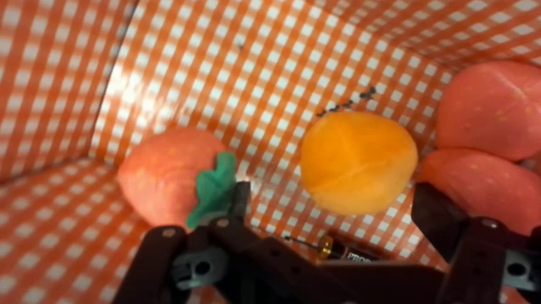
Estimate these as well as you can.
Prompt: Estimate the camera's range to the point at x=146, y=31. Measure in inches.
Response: About 7.3 inches from the camera.

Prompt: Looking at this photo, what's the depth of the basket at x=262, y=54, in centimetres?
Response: It's 18.9 centimetres away.

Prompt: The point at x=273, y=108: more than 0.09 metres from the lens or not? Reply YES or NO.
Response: YES.

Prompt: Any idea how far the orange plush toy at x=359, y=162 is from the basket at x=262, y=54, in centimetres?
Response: 8.9 centimetres

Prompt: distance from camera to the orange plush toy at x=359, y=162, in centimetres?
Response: 15.3 centimetres.

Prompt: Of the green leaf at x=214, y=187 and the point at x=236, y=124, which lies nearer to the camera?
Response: The green leaf at x=214, y=187 is nearer the lens.

